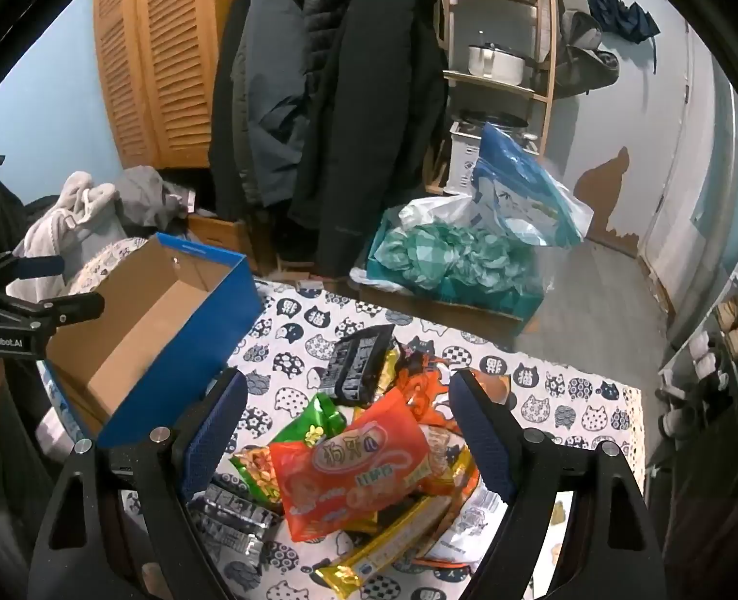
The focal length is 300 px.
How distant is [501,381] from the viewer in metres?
0.312

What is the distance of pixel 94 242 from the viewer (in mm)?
505

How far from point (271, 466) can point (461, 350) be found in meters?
0.280

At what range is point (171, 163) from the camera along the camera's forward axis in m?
0.796

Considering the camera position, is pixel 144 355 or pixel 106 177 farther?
pixel 106 177

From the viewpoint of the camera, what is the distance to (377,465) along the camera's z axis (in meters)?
0.239

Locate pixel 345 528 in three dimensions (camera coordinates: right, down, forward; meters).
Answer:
(-0.019, 0.230, 0.236)

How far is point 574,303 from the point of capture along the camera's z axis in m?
1.011

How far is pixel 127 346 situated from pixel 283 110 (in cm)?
56.6

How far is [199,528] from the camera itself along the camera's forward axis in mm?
189

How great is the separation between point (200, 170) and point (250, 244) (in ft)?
1.413

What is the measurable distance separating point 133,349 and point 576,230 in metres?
0.693

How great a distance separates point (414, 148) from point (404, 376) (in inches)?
19.08

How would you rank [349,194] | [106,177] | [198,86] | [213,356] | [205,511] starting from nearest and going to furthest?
[205,511] < [213,356] < [349,194] < [198,86] < [106,177]

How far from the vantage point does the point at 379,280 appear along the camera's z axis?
561 millimetres

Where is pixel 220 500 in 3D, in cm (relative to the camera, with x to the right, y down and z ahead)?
(-14.1, 19.8, 21.8)

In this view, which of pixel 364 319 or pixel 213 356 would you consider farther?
pixel 364 319

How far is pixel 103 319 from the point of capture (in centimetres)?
34.5

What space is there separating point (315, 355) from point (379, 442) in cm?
17.3

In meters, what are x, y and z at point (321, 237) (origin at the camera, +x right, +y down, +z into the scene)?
(-0.090, -0.119, 0.556)

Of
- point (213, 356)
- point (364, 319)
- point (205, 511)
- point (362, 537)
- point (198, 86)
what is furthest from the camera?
point (198, 86)

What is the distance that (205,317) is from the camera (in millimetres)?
319
